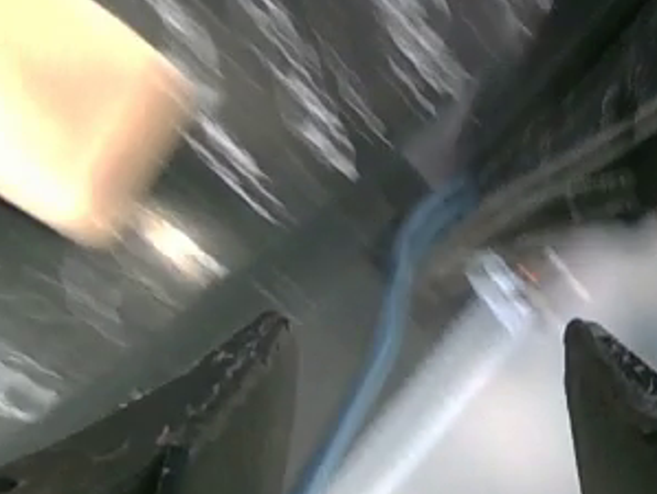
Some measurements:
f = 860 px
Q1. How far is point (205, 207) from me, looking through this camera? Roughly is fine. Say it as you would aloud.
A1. four hundred thirty-seven millimetres

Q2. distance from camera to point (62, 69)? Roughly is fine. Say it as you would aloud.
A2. three hundred seventy-two millimetres

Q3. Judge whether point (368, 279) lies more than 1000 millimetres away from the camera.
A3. no

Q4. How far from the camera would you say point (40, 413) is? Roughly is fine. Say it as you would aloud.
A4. three hundred eighty-three millimetres

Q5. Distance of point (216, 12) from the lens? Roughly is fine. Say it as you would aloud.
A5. four hundred forty-four millimetres

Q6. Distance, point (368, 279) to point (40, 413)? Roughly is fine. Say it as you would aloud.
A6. one hundred ninety-six millimetres

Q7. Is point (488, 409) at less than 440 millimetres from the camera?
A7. no

